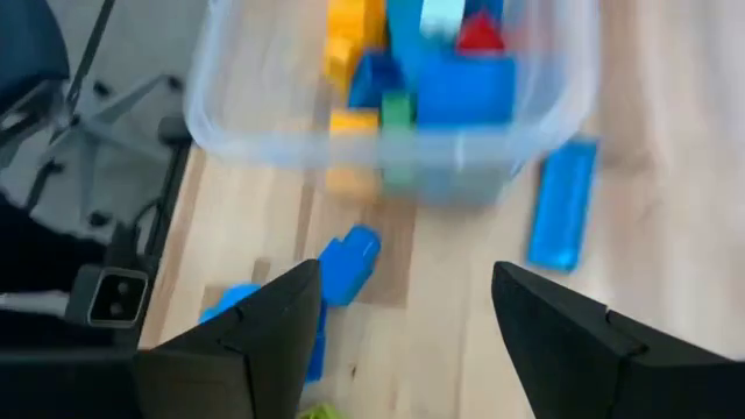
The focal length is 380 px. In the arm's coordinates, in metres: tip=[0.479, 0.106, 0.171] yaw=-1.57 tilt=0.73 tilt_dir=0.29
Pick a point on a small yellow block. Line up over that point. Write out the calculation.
Small yellow block: at (350, 182)
Going straight down, the gripper lands at: (447, 315)
Offset right in the image ≈ -0.064 m
Offset up in the image ≈ 0.094 m
Image right, in the arm's axes = (cos(yaw), sin(yaw)) = (cos(-1.57), sin(-1.57)) = (0.001, -1.000)
Image up, in the arm's axes = (-sin(yaw), cos(yaw)) = (1.000, 0.001)
Move = offset right * image right + offset up * image up = -0.064 * (0.001, -1.000) + 0.094 * (1.000, 0.001) = (0.094, 0.064) m
Goal = tip + move = (0.479, 0.106) + (0.094, 0.064) = (0.573, 0.170) m
Length of the move = sqrt(0.094^2 + 0.064^2) = 0.114 m
Lined up already (within 0.02 m)? 0.114 >= 0.02, so no
